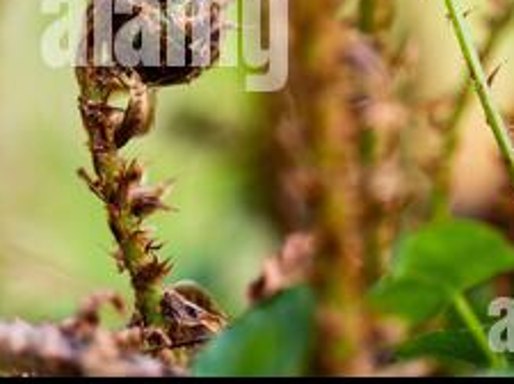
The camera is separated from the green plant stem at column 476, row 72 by 0.455 m.
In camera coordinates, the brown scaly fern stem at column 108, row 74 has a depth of 0.478 m.
